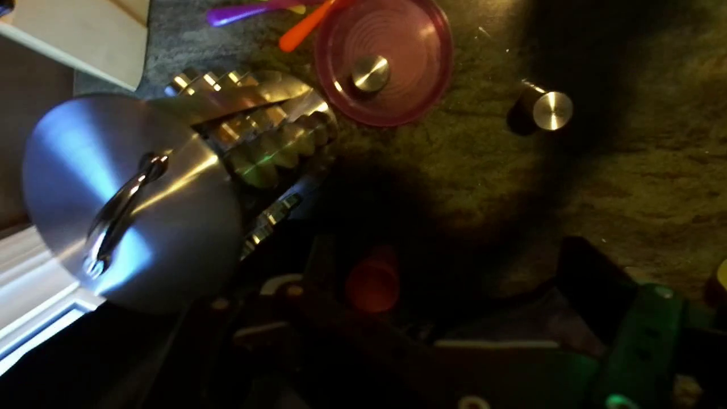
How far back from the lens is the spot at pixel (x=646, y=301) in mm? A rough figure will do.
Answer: 112 mm
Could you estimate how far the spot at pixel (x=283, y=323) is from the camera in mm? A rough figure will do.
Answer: 110 mm
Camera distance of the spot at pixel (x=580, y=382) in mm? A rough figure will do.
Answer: 84 mm
